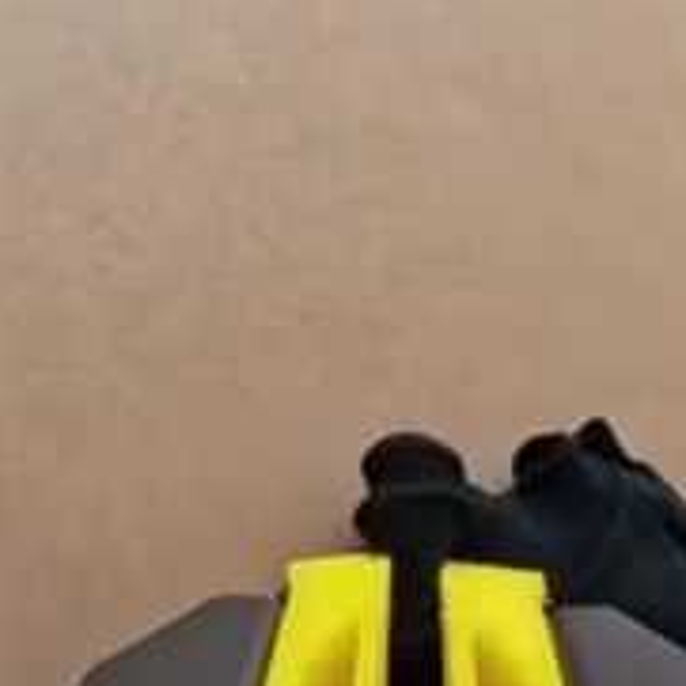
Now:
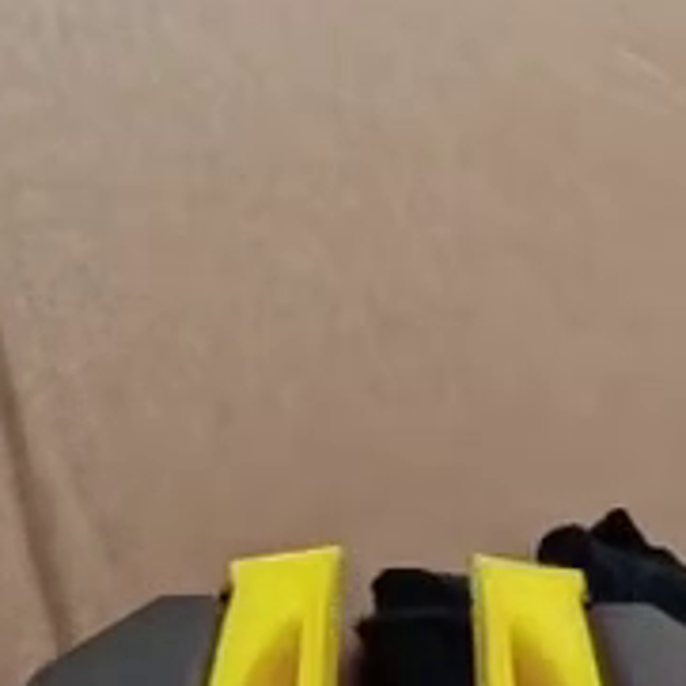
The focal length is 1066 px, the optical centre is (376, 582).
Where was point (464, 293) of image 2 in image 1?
[403, 130]
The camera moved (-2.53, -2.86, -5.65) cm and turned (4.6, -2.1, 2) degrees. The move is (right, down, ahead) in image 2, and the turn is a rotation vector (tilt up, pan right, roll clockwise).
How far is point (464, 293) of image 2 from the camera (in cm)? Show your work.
Same point in image 1: (403, 130)
Lens distortion: too large to triangulate
Estimated depth: about 63.4 cm
